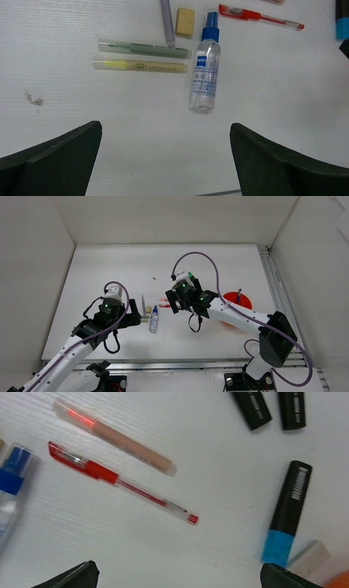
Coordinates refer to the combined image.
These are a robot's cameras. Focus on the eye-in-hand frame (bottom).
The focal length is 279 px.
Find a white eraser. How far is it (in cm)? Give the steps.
Location: (307, 555)
Opposite edges: (301, 551), (316, 569)
Apparent span = sqrt((316 - 301)**2 + (569 - 551)**2) = 23 px
True span ~ 2.4 cm
Distance from the camera = focal length * true span / apparent span = 279 * 2.4 / 23 = 29.1 cm
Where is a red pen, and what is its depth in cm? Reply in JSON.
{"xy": [120, 481], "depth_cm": 25.6}
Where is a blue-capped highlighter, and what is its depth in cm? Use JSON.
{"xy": [288, 514], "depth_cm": 26.7}
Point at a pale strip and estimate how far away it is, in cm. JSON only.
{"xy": [113, 436], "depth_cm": 24.7}
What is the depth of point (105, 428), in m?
0.246
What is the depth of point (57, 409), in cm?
24.6
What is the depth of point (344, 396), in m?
0.285
